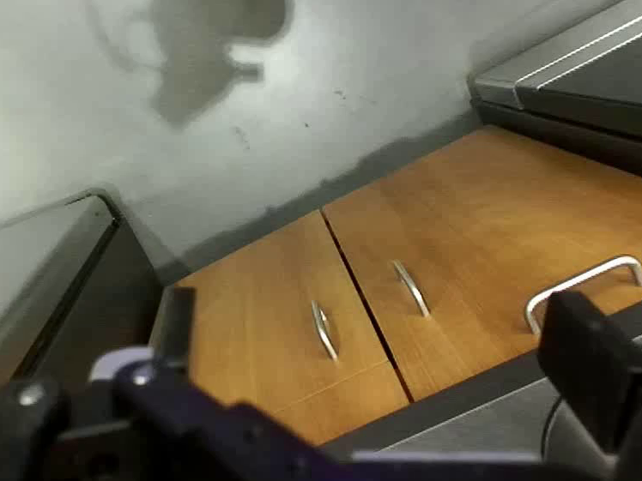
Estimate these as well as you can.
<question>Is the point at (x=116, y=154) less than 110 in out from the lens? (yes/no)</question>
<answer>Yes.</answer>
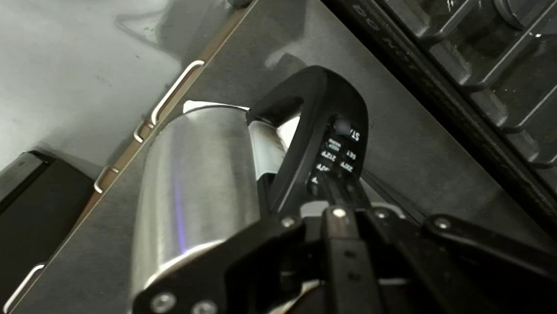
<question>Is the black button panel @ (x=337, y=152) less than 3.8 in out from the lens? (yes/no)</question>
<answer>No.</answer>
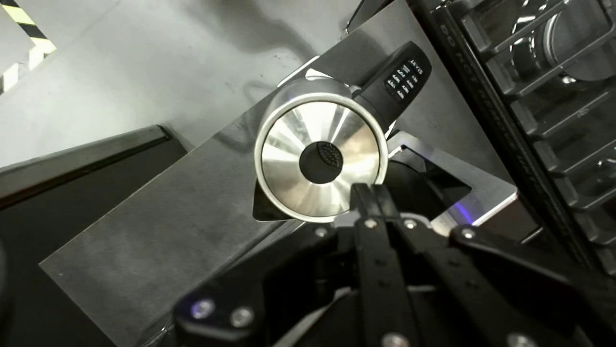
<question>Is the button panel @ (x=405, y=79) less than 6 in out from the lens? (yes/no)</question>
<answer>No.</answer>
